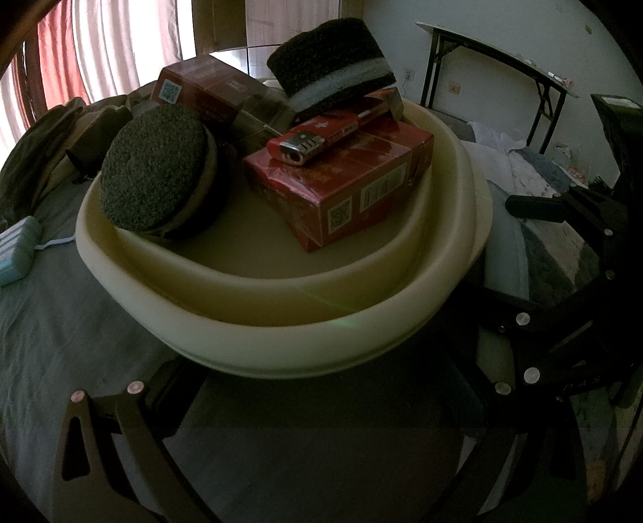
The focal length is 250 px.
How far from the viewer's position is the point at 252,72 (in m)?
1.45

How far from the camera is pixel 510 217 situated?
14.2 centimetres

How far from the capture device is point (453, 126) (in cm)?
23.0

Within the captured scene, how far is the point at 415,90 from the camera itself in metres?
1.43

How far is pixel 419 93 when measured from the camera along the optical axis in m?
1.44

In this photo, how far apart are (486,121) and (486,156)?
1.84m

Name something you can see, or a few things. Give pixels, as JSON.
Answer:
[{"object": "grey sheet", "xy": [60, 342]}, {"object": "red cardboard cigarette pack", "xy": [342, 188]}, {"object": "pale blue ribbed case", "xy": [15, 250]}]

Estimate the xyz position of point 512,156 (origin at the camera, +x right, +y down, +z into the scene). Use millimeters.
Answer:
(225, -124, 197)

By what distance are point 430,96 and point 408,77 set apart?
0.21 meters

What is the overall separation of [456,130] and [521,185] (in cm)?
10.2

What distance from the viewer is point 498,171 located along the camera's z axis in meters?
0.18

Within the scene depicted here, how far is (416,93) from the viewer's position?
57.03 inches

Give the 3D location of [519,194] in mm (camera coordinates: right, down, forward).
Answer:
(184, -64, 161)

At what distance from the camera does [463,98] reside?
1.29 metres
